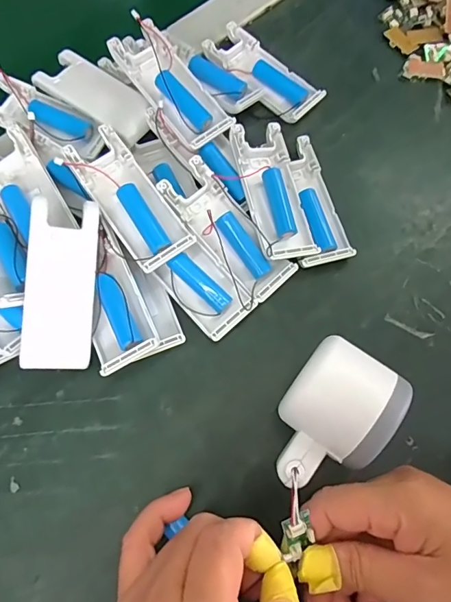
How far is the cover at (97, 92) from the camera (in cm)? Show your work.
Endpoints: (37, 71), (140, 138)
Real size ~ 9.5 cm
Size in pixels = sqrt((140 - 37)**2 + (138 - 71)**2) = 123 px
Focal length ~ 450 px
Distance = focal length * real size / size in pixels = 450 * 9.5 / 123 = 34.8 cm
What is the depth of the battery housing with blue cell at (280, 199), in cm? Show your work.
Endpoints: (239, 123), (283, 259)
Real size ~ 10.2 cm
Size in pixels = sqrt((283 - 239)**2 + (259 - 123)**2) = 143 px
Distance = focal length * real size / size in pixels = 450 * 10.2 / 143 = 32.1 cm
